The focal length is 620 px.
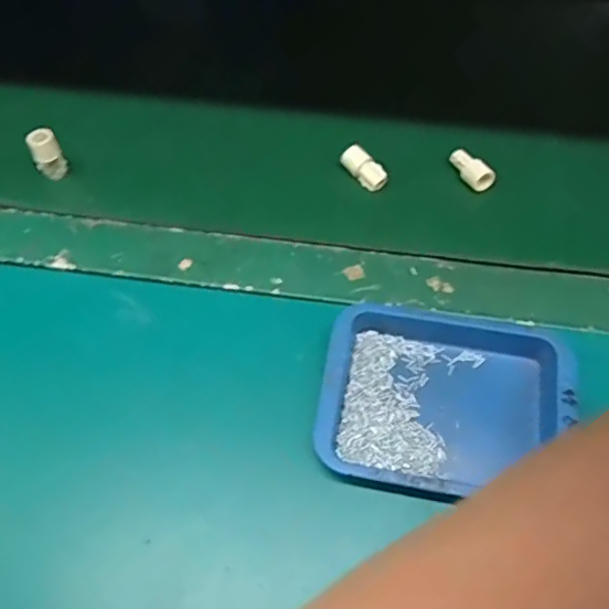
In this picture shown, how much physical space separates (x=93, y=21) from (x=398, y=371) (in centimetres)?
62.5

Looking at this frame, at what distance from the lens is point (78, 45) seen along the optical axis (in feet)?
2.610

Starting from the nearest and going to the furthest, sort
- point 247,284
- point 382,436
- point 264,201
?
1. point 382,436
2. point 247,284
3. point 264,201

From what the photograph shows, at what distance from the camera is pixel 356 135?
56.0 centimetres

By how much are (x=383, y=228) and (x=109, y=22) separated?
47.1 cm

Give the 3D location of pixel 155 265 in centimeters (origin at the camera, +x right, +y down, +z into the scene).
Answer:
(-11.3, -3.0, 47.1)

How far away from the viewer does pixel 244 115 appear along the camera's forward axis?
596mm

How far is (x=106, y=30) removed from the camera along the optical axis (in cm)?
78.0

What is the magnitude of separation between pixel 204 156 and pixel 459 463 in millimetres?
379

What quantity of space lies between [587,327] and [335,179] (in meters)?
0.255

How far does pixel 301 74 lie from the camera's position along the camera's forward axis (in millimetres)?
753

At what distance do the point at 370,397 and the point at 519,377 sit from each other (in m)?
0.103

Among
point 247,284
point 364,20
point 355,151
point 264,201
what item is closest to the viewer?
point 247,284

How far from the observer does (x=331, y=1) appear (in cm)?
69.8

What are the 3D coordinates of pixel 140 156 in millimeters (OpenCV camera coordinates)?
(-160, -145, 608)

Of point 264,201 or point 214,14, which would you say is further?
point 214,14

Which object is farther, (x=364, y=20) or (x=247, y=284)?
(x=364, y=20)

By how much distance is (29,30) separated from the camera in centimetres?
79.2

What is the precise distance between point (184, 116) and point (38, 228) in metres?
0.192

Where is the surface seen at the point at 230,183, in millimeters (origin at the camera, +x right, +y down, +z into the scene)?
(-72, -117, 604)

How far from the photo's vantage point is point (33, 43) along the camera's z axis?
0.799m

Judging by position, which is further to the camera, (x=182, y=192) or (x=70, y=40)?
(x=70, y=40)

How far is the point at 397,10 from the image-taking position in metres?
0.664
